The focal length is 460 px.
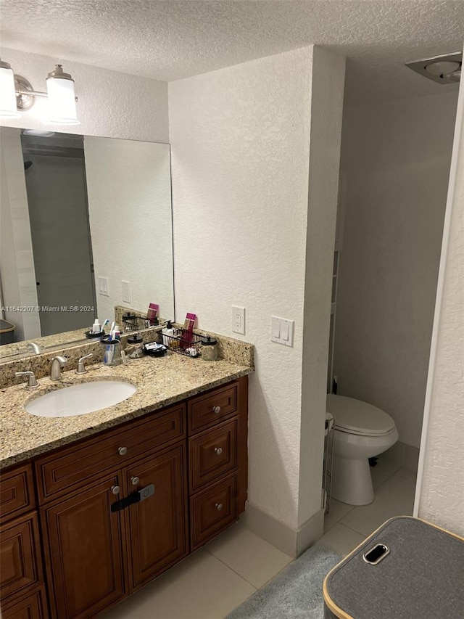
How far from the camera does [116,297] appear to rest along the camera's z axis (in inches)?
87.4

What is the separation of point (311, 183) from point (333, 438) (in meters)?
1.37

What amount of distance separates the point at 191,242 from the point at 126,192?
389mm

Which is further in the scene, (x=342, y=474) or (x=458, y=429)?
(x=342, y=474)

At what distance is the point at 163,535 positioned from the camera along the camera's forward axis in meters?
1.88

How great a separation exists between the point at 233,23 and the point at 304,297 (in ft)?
3.23

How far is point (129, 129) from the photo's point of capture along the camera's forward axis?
211 centimetres

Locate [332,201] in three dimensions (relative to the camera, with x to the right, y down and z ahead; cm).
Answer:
(41, -44, 189)

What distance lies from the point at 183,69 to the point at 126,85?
273 mm

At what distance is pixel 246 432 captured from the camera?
7.19 feet

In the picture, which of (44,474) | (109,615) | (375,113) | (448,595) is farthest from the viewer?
(375,113)

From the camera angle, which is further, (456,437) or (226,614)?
(226,614)

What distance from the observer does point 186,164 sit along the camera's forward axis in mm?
2209

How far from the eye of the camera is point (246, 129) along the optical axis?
1932 mm

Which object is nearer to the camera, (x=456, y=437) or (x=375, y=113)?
(x=456, y=437)

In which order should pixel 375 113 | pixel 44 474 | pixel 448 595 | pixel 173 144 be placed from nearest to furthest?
pixel 448 595, pixel 44 474, pixel 173 144, pixel 375 113

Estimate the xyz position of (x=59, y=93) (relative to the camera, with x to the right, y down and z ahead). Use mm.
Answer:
(-629, -783, 1685)

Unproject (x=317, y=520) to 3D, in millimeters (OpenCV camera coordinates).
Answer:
(409, 1006, 2207)

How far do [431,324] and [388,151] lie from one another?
101 centimetres

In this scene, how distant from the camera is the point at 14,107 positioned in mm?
1631

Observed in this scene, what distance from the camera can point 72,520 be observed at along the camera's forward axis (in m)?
1.56

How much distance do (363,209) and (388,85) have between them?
746 millimetres

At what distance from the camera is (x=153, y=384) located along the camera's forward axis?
1881 mm
